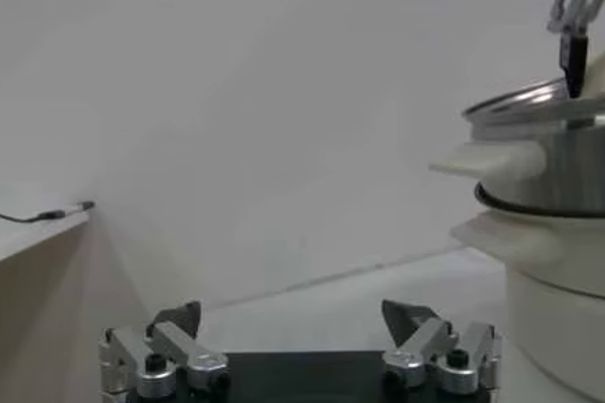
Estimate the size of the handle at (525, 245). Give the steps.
True span ≈ 8.3 cm
Edges: (457, 226), (563, 256)
Apparent span = sqrt((563 - 457)^2 + (256 - 226)^2) = 110 px
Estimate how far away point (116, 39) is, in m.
0.69
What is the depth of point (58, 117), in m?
0.72
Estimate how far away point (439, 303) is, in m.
0.54
